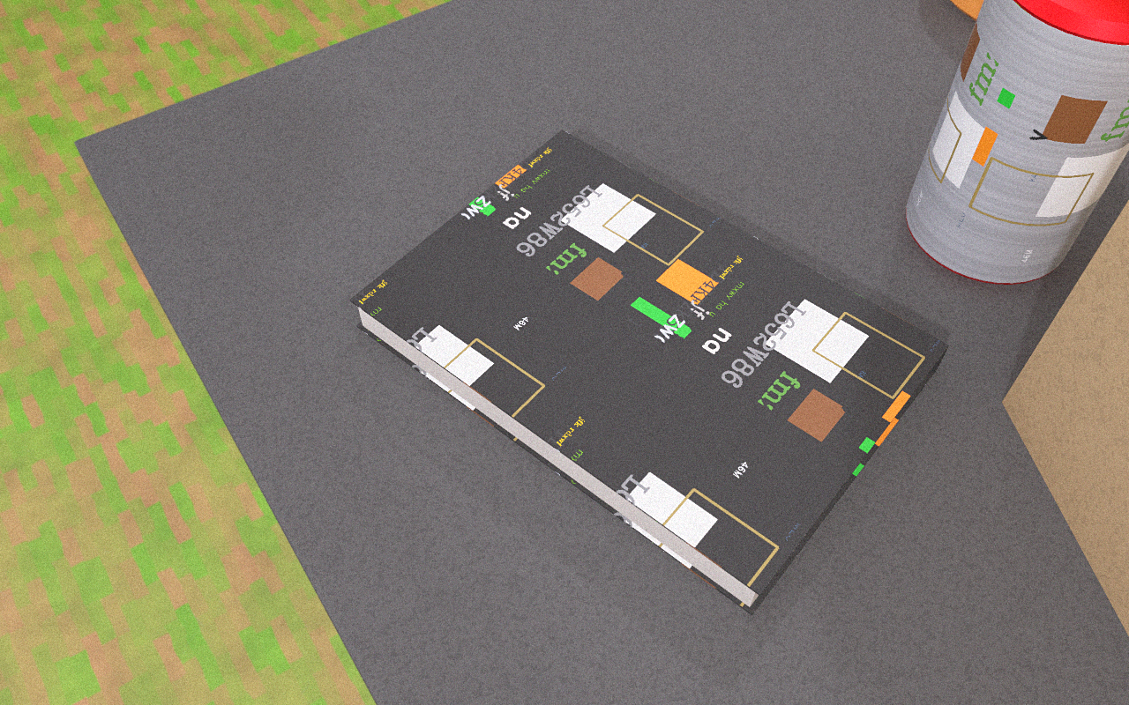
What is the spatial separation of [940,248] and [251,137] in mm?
304

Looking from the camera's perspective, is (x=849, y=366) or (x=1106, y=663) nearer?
(x=1106, y=663)

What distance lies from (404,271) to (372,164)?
8.4cm

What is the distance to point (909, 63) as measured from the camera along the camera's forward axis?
0.490 m

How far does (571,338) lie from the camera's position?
367mm

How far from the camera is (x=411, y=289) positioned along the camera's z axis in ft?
1.251

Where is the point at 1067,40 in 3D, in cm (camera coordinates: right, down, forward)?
(15.8, -9.8, 31.4)

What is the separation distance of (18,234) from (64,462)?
1.570 feet

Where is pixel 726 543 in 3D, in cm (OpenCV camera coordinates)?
(5.1, 6.1, 31.8)

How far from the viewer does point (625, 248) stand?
394 millimetres

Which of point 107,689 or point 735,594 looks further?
point 107,689

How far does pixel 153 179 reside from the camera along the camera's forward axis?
0.441 m

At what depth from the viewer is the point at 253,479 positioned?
1376 mm

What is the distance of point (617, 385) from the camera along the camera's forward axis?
1.164 feet

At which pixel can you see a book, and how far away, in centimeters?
[654, 358], 36.2 centimeters

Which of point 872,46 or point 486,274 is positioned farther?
point 872,46

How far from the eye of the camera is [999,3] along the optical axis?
0.330m

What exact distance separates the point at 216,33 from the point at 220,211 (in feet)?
5.689
